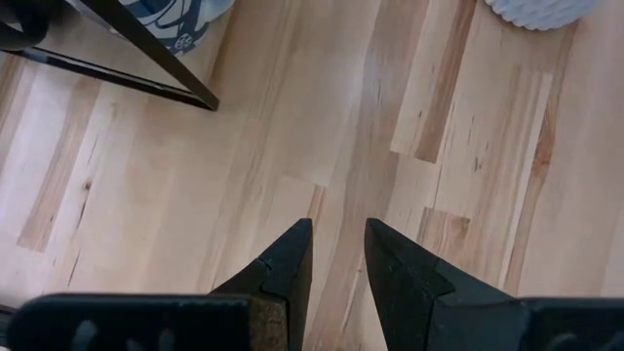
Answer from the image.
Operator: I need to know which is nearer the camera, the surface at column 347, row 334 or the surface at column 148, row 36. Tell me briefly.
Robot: Should be the surface at column 148, row 36.
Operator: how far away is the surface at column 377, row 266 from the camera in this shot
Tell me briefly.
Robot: 9.0 cm.
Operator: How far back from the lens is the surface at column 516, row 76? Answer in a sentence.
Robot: The camera is 29.5 cm from the surface at column 516, row 76.
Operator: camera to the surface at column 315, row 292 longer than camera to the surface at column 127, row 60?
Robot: yes
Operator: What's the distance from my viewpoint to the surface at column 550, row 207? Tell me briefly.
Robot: Approximately 28.8 cm.
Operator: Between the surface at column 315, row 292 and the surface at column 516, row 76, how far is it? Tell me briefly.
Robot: 27.4 cm
